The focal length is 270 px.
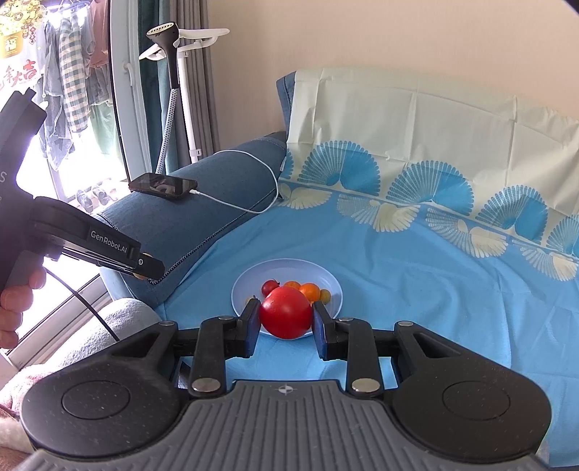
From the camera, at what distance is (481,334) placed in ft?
1.244

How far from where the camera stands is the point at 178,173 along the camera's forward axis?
618mm

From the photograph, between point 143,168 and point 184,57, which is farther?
point 143,168

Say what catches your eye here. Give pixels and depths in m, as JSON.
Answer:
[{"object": "large red tomato", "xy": [285, 317], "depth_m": 0.122}]

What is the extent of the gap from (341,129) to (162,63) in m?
0.721

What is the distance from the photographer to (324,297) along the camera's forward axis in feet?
1.531

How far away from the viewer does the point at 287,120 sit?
87.3 cm

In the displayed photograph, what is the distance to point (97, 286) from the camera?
3.420 feet

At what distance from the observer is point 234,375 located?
1.187 ft

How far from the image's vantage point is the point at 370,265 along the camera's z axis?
56.9 cm

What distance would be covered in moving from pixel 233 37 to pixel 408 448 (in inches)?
50.81

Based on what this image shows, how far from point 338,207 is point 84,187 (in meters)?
2.304

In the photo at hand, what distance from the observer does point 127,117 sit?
989 millimetres

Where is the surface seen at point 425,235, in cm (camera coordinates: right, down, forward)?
(35.8, -2.0, 64.2)

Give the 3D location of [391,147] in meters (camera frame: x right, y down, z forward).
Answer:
(0.304, -0.280, 0.722)

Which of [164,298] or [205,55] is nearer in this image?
[164,298]

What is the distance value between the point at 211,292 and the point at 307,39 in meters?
0.913
